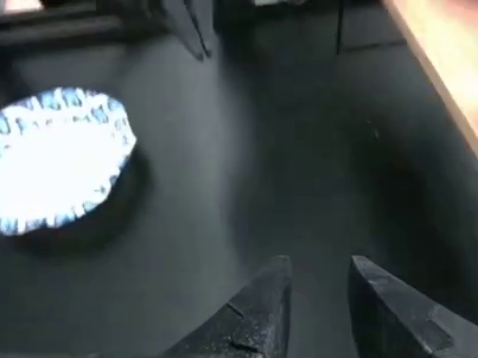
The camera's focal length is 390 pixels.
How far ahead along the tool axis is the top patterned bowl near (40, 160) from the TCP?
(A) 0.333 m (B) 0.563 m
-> (A)
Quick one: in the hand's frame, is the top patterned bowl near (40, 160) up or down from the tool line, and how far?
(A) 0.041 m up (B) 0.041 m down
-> (B)
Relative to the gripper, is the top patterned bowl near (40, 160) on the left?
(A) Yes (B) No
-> (A)
